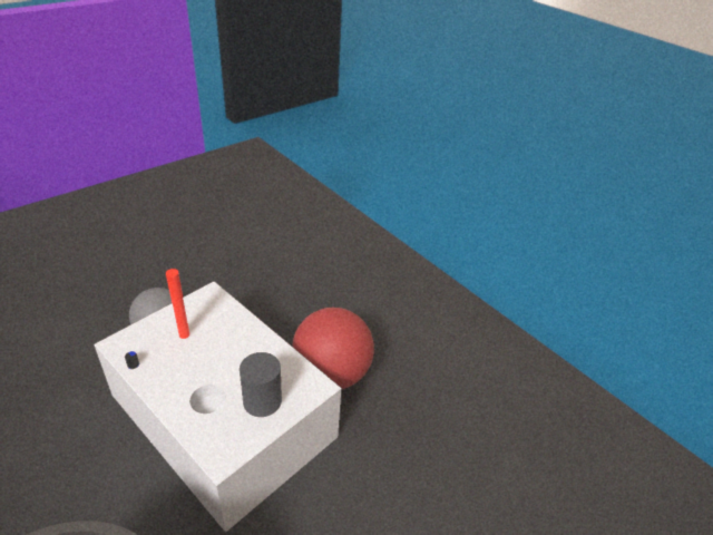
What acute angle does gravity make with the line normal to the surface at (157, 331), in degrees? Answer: 0 degrees
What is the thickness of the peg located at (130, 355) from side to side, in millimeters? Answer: 7 mm
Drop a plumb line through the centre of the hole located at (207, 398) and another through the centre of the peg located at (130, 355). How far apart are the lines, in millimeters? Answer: 54 mm
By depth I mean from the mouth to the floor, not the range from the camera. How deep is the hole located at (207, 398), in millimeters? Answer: 11 mm
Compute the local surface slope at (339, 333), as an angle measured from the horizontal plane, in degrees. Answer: 23 degrees
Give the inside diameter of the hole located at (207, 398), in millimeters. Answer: 20 mm
